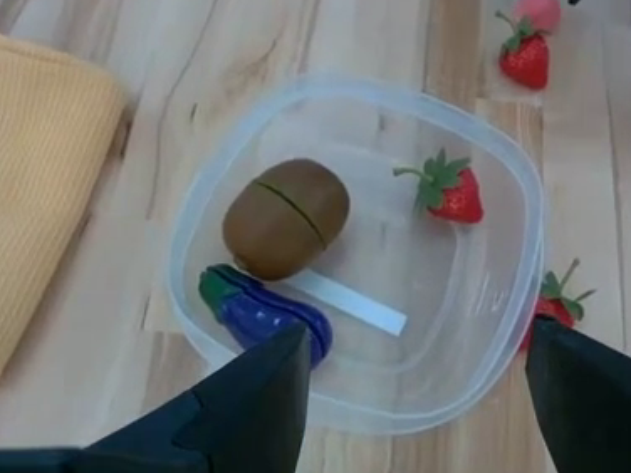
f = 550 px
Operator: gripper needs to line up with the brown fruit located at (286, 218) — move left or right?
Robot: left
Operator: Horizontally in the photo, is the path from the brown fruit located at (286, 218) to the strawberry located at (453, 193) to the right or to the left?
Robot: right
